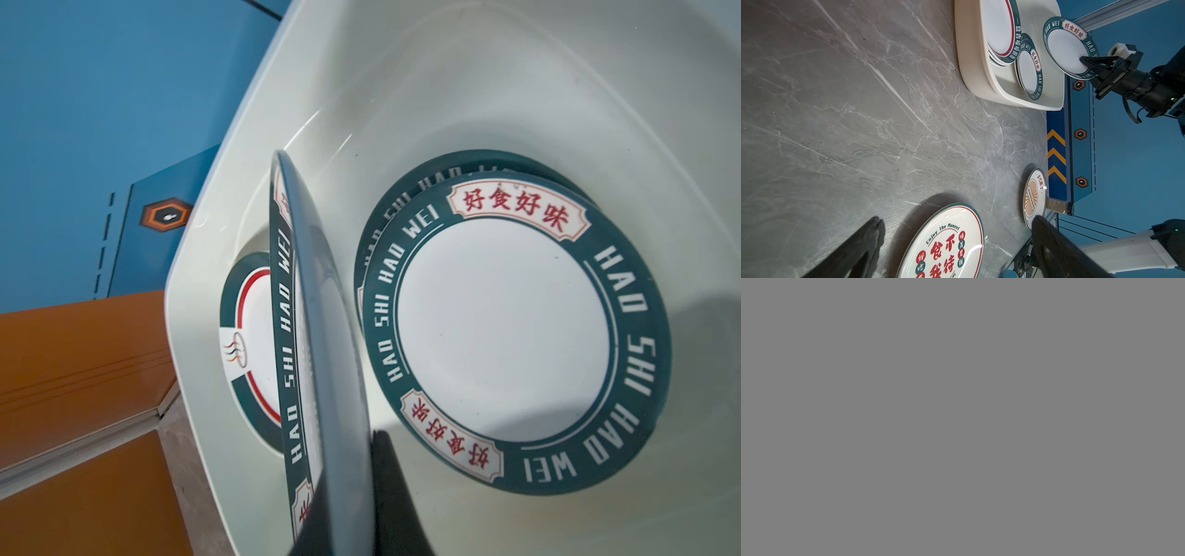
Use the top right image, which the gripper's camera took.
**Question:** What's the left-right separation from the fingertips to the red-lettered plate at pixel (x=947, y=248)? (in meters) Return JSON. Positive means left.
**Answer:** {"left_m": 0.017}

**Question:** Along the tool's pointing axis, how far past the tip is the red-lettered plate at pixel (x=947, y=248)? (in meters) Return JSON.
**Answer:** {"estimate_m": 0.115}

